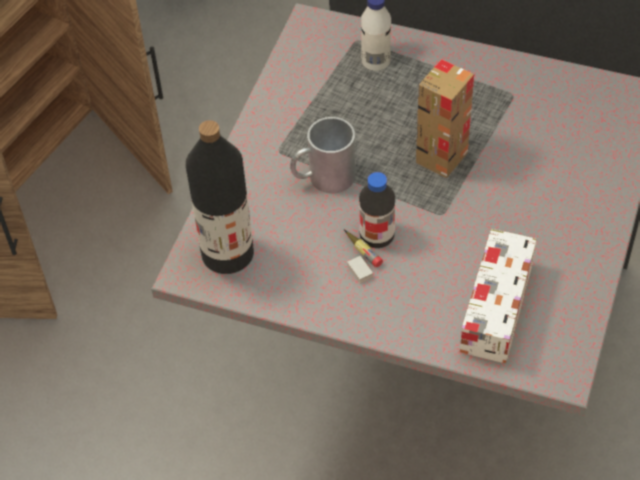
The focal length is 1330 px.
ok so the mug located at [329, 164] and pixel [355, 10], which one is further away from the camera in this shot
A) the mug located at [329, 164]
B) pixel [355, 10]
B) pixel [355, 10]
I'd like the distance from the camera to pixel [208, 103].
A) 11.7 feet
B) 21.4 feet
A) 11.7 feet
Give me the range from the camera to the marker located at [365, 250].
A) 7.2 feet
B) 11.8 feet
A) 7.2 feet
